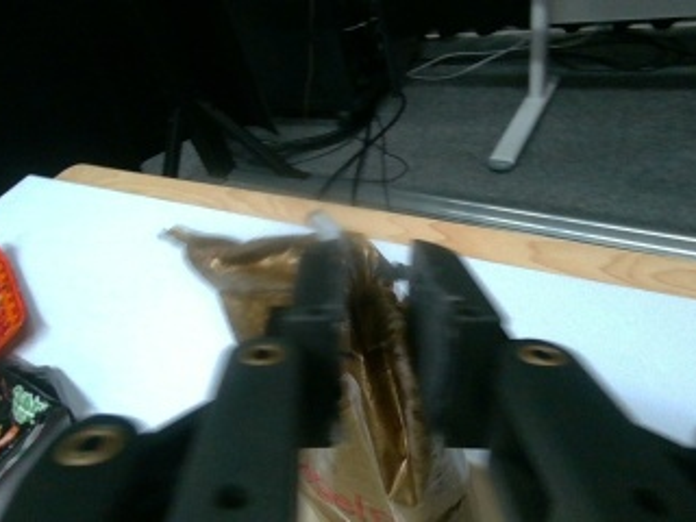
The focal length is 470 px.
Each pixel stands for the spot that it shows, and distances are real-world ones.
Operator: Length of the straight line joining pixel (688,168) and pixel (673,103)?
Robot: roughly 12.1 in
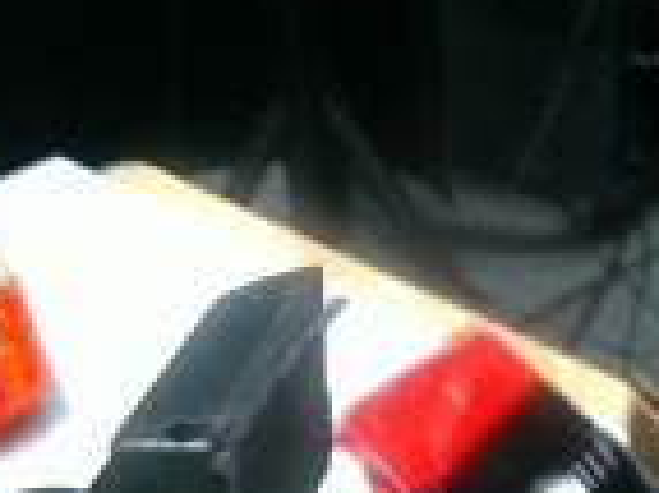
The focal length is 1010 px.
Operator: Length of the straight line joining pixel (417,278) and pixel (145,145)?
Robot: roughly 20.0 in
